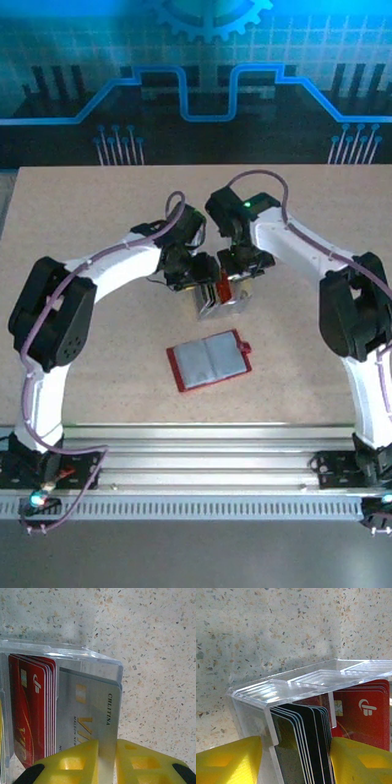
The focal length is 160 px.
**Question:** my fingertips and the grey VIP card near (92, 706): how far apart in centimetres?
**Answer:** 2.5

